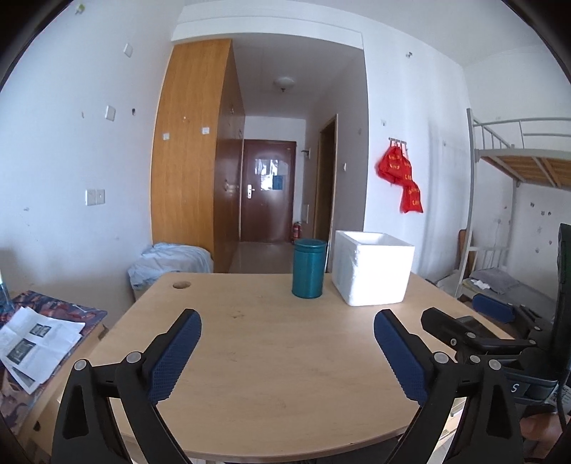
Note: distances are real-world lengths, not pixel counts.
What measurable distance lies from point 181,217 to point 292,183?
2874 millimetres

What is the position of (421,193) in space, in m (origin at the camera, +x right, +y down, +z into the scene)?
(1.290, -0.521, 1.776)

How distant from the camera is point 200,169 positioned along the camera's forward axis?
1.60 m

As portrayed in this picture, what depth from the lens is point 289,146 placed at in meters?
3.97

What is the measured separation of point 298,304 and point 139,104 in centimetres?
173.9

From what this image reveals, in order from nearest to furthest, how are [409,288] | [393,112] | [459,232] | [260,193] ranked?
1. [409,288]
2. [393,112]
3. [459,232]
4. [260,193]

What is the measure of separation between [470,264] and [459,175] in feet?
3.29

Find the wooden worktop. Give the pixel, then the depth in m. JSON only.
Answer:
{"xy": [278, 357], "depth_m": 0.337}

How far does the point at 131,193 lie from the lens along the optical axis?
49.90 inches

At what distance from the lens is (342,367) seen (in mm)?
313

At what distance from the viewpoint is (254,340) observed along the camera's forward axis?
37.8 centimetres

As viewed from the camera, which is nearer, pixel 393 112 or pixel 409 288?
pixel 409 288

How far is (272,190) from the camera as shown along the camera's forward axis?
415.5 centimetres

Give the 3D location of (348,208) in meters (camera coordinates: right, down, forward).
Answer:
(0.610, -0.398, 2.101)

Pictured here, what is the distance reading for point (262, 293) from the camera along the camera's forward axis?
0.58 metres

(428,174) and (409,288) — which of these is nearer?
(409,288)

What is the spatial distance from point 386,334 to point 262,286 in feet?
1.79

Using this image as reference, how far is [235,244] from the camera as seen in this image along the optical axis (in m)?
3.62
